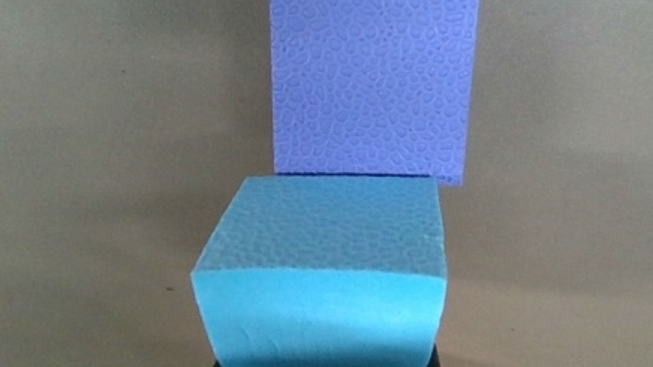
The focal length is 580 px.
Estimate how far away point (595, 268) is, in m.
0.26
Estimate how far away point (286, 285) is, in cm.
12.4
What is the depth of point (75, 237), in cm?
27.8
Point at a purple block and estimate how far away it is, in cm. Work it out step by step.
Location: (372, 51)
Endpoints: (272, 70), (471, 82)
Span in the image = √((471 − 272)² + (82 − 70)²) = 199 px
Real span ≈ 5.8 cm
Distance = focal length × real span ÷ span in the image = 580 × 5.8 ÷ 199 = 16.9 cm
